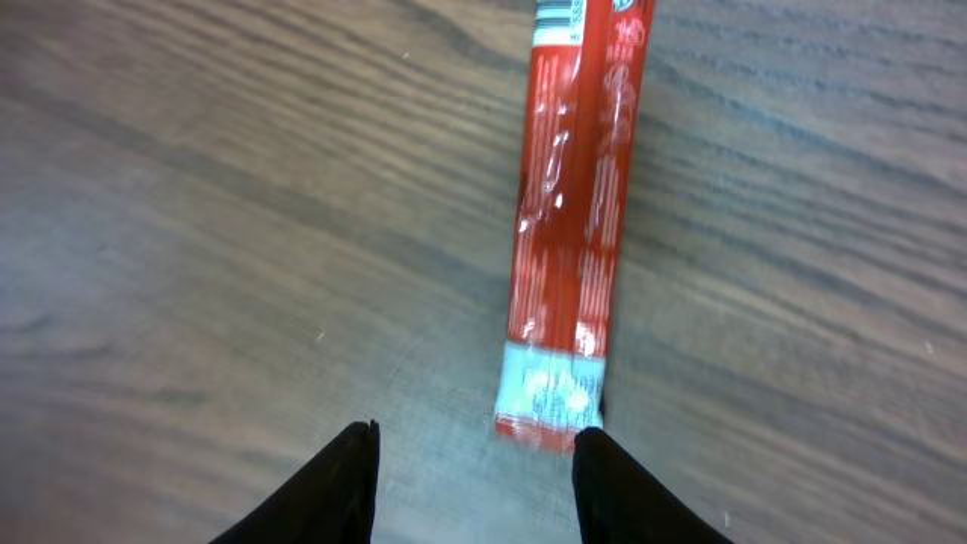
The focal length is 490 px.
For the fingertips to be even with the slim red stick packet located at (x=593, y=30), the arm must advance 0.068 meters.
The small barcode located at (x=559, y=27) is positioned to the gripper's right.
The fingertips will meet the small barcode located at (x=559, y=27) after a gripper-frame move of 0.021 meters right, 0.076 meters up and 0.070 meters forward.
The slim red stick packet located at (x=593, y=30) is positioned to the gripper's right.
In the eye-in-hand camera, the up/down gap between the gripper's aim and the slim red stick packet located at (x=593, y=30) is 0.075 meters up.
